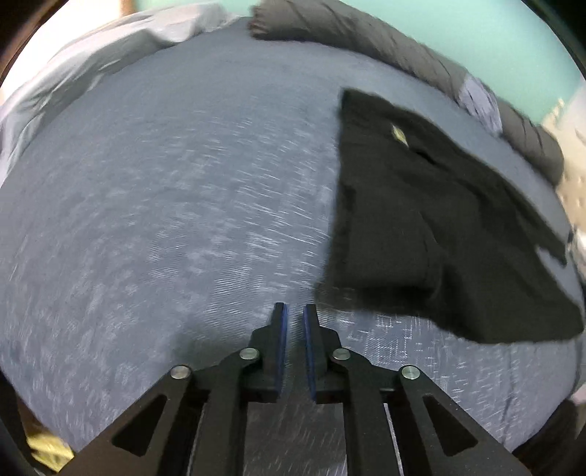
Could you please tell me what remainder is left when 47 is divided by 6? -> The remainder is 5.
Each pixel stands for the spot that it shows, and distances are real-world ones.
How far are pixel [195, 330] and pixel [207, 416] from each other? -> Approximately 0.092 m.
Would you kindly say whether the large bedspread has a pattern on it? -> Yes, the bedspread has a pattern on it.
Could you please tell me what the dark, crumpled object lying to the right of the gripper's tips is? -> It is a piece of dark fabric, which looks like a garment.
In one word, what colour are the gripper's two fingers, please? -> Black
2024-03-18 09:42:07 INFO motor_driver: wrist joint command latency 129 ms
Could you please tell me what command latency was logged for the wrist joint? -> The logged wrist joint command latency was 129 ms.
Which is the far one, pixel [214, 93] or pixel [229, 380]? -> Pixel [214, 93].
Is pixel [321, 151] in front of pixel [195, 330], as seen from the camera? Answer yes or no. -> No.
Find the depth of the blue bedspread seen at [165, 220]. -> Approximately 0.163 m.
